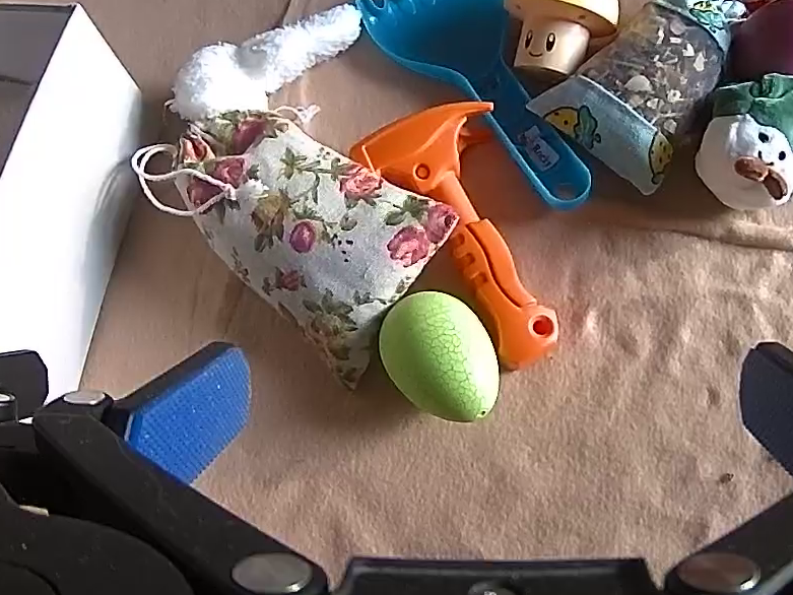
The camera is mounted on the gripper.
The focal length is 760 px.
**Scanning the image column by column from right to left, which do you reach first, the white fluffy toy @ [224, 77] or the green egg @ [439, 356]?
(A) the white fluffy toy
(B) the green egg**
(B) the green egg

**If image x increased to the left instead, would the x of the white fluffy toy minus the x of the green egg @ [439, 356] be positive or negative?
(A) positive
(B) negative**
(A) positive

**Scanning the photo from top to bottom, do you reach the green egg @ [439, 356] before the white fluffy toy?
(A) no
(B) yes**
(A) no

